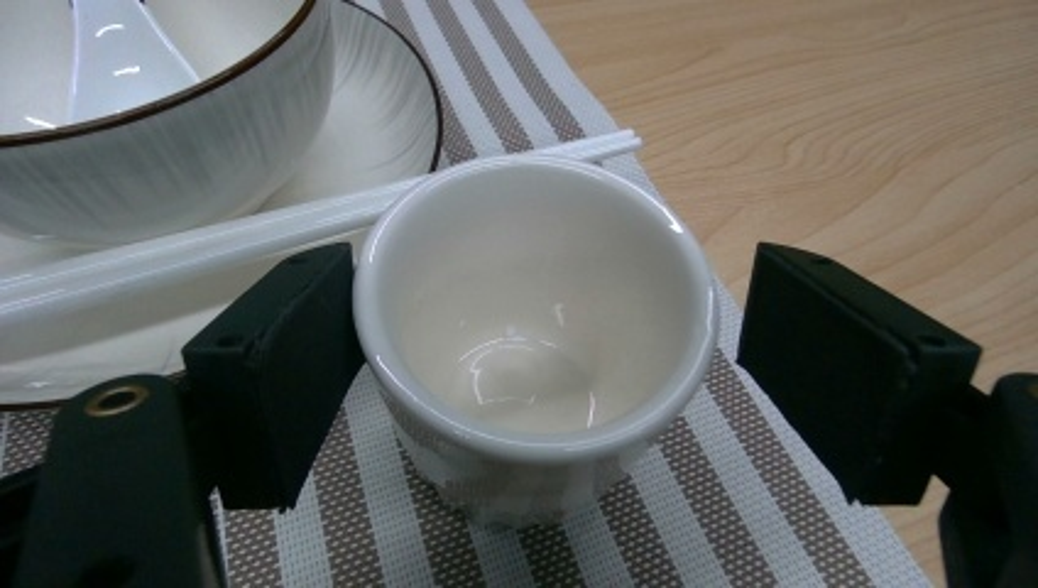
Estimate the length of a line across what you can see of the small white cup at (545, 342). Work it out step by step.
Real span: about 5.8 cm
Edges: (403, 200), (645, 442)
Span in the image = sqrt((645 - 403)^2 + (442 - 200)^2) = 342 px
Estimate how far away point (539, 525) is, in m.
0.135
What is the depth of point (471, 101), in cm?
22.8
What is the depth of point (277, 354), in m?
0.073
